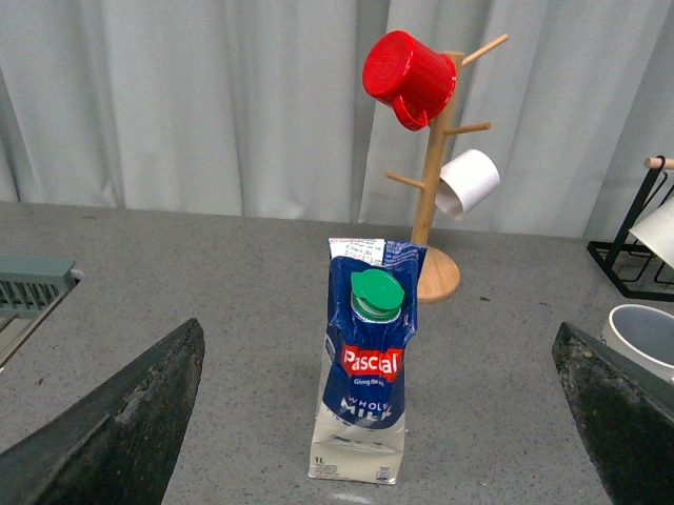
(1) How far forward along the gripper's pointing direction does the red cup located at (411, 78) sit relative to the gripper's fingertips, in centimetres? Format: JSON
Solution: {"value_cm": 34.6}
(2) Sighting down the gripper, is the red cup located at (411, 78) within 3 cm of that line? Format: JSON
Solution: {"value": false}
